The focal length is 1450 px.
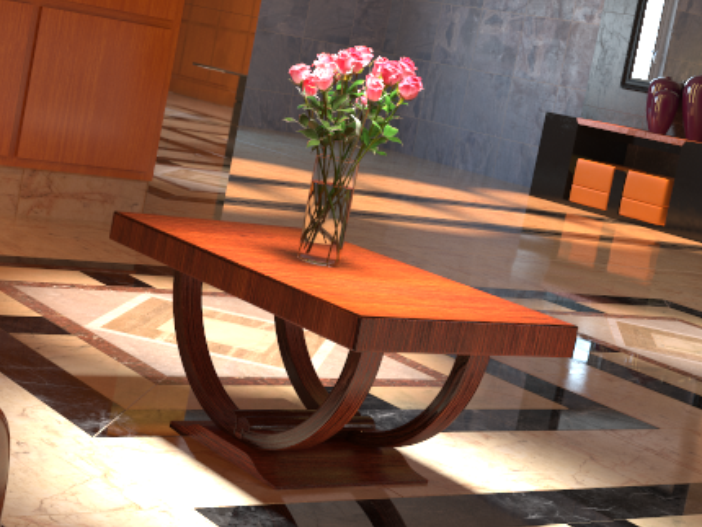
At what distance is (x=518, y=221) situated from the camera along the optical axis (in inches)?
465

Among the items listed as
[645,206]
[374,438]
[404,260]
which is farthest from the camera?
[645,206]

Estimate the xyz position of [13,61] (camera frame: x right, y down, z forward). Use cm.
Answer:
(-163, -98, 690)

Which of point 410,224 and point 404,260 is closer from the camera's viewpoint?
point 404,260

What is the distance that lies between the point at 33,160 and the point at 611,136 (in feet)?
27.8

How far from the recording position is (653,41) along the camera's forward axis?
1453cm

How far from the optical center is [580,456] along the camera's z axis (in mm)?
4621

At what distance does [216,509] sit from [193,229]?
96 centimetres

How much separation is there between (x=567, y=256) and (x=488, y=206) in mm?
2719

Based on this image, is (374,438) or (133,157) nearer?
(374,438)

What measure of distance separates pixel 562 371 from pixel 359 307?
271 cm

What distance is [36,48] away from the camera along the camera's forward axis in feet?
22.8

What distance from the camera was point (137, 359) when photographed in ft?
15.4

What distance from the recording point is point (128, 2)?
7204mm

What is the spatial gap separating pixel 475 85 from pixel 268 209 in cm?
765

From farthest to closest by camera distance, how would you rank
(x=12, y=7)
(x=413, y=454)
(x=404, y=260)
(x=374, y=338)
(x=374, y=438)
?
(x=404, y=260), (x=12, y=7), (x=413, y=454), (x=374, y=438), (x=374, y=338)

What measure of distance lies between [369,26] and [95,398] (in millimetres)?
13948

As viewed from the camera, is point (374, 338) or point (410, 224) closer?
point (374, 338)

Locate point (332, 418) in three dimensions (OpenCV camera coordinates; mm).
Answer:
(-48, 379, 3580)

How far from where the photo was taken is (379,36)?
1779 centimetres

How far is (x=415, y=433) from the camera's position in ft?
12.7

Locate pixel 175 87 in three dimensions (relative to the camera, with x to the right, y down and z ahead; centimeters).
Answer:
(-92, -93, 754)

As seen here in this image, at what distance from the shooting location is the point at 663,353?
685cm
